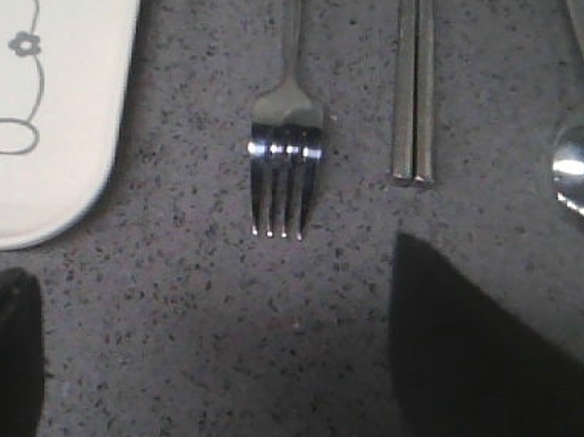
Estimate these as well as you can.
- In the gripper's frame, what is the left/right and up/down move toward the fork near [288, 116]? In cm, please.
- The gripper should go 2.4 cm right and 2.2 cm down.
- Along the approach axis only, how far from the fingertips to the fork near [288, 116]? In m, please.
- Estimated 0.143 m.
